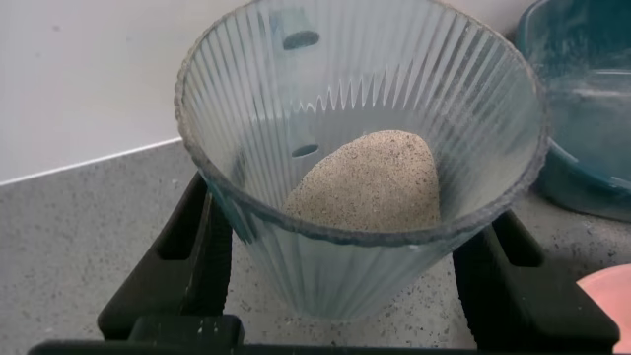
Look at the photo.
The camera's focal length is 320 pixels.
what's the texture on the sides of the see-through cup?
vertical ribs
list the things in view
ribbed clear cup, speckled lump, teal container, pink item, black gripper
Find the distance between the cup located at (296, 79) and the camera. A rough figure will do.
Its depth is about 129mm.
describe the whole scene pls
A black gripper is around a clear ribbed cup, with a beige speckled lump visible in the cup. Behind it are a grey speckled surface and a plain whitish wall. A teal container sits at the upper right, and part of a pink object shows at the right edge.
